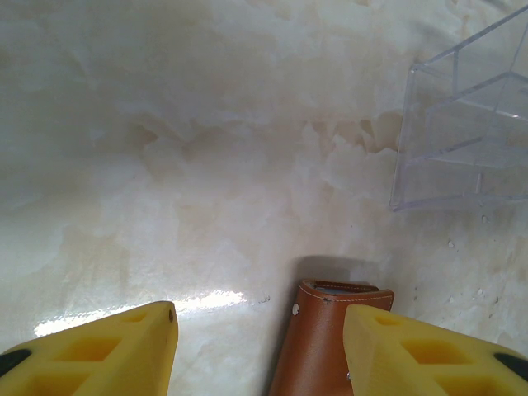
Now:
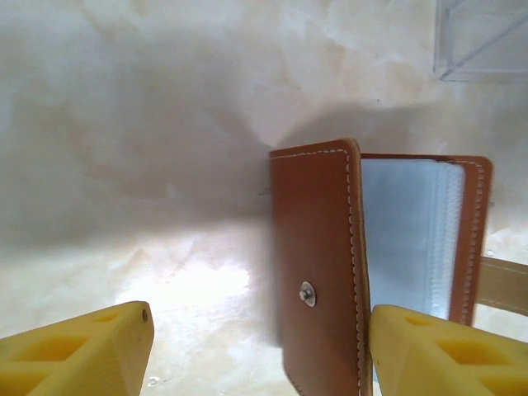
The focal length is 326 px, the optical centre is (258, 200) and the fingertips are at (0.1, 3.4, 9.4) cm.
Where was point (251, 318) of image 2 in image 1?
out of view
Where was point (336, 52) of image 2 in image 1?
[328, 191]
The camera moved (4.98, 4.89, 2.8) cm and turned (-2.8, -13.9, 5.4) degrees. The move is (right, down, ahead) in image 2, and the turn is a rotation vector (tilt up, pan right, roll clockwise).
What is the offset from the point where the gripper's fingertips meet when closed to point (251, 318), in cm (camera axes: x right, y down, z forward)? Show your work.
Match in image 1: out of view, so can't triangulate
Depth by eye ≈ 16.3 cm
Right of the camera = (x − centre x) × depth / focal length = (251 − 258) × 16.3 / 326 = -0.4 cm
Down from the camera = (y − centre y) × depth / focal length = (318 − 200) × 16.3 / 326 = 5.9 cm
Offset = (right, down, depth) − fingertips = (-0.4, 5.9, 16.3) − (0.1, 3.4, 9.4) = (-0.5, 2.5, 6.9) cm
Would closing now pinch that exact spot? no
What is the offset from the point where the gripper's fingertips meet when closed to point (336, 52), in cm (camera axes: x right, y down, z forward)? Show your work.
Match in image 1: (328, 191)
Lens distortion: small
With the camera's turn undone = (328, 191) rotated by (2.8, 13.9, -5.4) degrees = (415, 162)
Disparity in y = 162 − 52 = 110 px
Pixels from centre = 162 − 200 = -38 px
Depth = (focal length × move down − pixels from centre × move ahead) / disparity = (326 × 4.89 − (-38) × 2.8) / 110 = (1594.14 − (-106.4)) / 110 = 1700.54 / 110 = 15.5 cm
Right of the camera = (x − centre x) × depth / focal length = (336 − 258) × 15.5 / 326 = 3.7 cm
Down from the camera = (y − centre y) × depth / focal length = (52 − 200) × 15.5 / 326 = -7.0 cm
Offset = (right, down, depth) − fingertips = (3.7, -7.0, 15.5) − (0.1, 3.4, 9.4) = (3.6, -10.4, 6.1) cm
Would closing now pinch that exact spot? no
